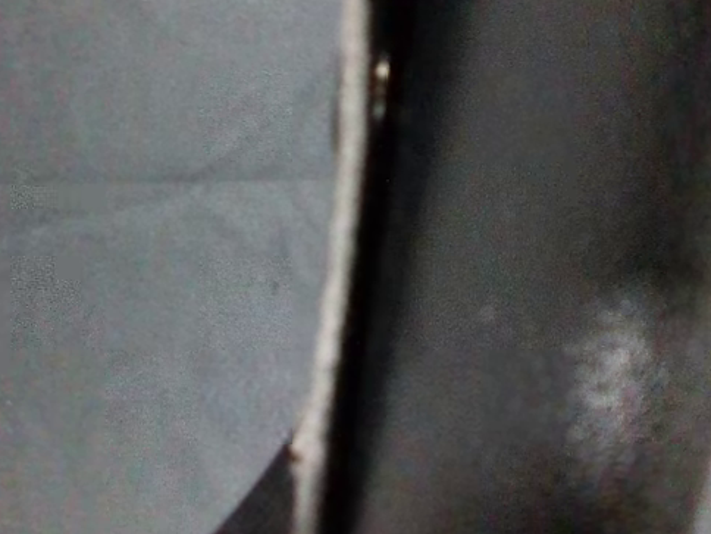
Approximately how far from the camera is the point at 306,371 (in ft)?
1.07

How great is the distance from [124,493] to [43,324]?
0.07 metres

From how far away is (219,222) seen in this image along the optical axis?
0.33 m

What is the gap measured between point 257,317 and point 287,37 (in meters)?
0.10

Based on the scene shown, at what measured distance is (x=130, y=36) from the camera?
340mm

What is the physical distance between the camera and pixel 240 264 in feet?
1.09

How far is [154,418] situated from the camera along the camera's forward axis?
1.099 feet

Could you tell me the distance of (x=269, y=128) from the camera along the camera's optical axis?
13.01 inches

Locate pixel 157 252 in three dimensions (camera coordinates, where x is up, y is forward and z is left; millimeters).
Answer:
(6, 336, 74)

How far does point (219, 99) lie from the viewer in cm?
33.3

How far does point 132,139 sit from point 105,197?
0.96 inches

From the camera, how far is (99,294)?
0.34 meters

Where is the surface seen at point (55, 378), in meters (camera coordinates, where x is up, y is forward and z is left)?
(-0.041, 0.341, 0.112)

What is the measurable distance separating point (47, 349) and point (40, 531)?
0.07 meters
